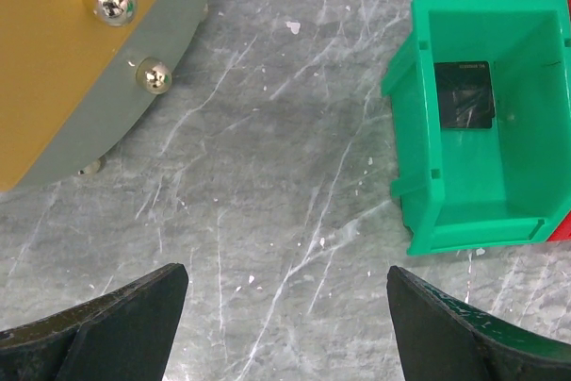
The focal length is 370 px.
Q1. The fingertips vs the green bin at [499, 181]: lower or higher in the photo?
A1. Lower.

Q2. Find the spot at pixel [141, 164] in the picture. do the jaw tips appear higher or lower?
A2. Lower.

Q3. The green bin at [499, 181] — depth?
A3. 336 millimetres.

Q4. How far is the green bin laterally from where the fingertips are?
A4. Right 179 millimetres.

